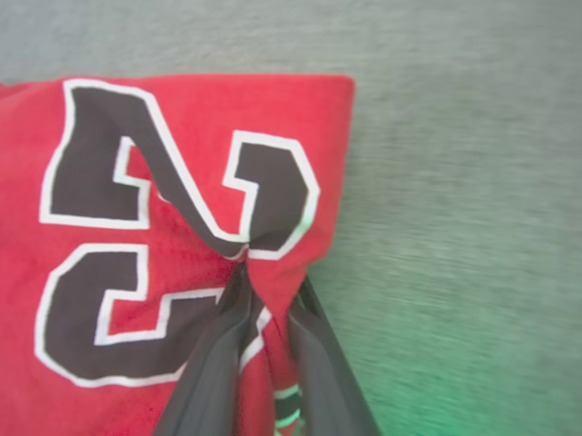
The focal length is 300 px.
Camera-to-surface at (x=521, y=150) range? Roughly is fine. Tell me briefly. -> About 10 cm.
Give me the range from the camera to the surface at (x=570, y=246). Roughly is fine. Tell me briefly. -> 9 cm, roughly.
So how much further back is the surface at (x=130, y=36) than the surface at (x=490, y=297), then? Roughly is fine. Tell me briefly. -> Close to 4 cm.
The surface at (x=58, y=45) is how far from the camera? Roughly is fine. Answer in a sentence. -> It's 14 cm away.
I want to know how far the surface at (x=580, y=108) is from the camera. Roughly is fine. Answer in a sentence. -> That's 10 cm.
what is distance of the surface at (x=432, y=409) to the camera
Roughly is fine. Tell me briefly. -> Estimated at 9 cm.
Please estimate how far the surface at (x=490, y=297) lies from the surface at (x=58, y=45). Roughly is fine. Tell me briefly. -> 21 cm or so.
